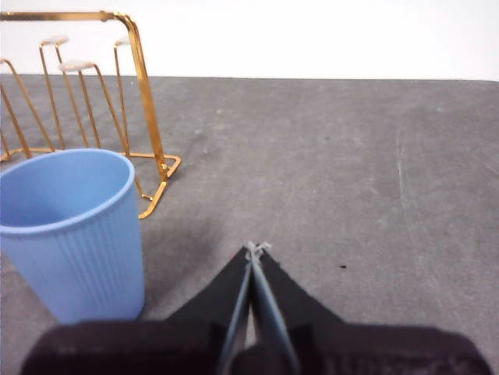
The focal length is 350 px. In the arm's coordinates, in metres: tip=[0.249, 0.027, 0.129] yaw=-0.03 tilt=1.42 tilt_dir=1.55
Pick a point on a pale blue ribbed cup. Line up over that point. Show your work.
Pale blue ribbed cup: pixel (70, 228)
Going straight down, the gripper lands: below the image
Gap right in the image ≈ -0.091 m
Gap up in the image ≈ 0.037 m
Image right, in the arm's axes = (cos(yaw), sin(yaw)) = (cos(-0.03), sin(-0.03)) = (1.000, -0.030)
Image up, in the arm's axes = (-sin(yaw), cos(yaw)) = (0.030, 1.000)
Move = gap right × image right + gap up × image up = -0.091 × (1.000, -0.030) + 0.037 × (0.030, 1.000) = (-0.090, 0.040) m
Goal = tip + move = (0.249, 0.027) + (-0.090, 0.040) = (0.159, 0.067) m
Length of the move = √((-0.090)² + 0.040²) = 0.098 m
Lined up before moving (within 0.02 m)? 0.098 ≥ 0.02, so no
